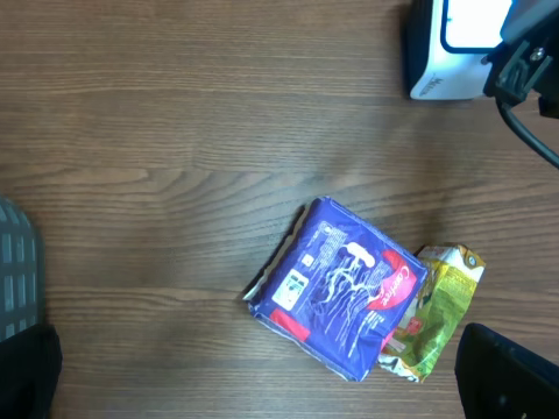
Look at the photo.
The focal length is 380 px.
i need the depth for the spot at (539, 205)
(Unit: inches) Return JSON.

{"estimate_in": 17.6}

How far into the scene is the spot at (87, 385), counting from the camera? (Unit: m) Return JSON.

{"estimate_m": 0.361}

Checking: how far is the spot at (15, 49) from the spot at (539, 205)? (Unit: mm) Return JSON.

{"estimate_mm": 609}

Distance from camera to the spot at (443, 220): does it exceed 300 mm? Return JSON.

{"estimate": true}

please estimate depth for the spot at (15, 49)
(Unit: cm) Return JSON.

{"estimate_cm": 38.9}

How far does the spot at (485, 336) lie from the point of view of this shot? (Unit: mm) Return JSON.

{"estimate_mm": 84}

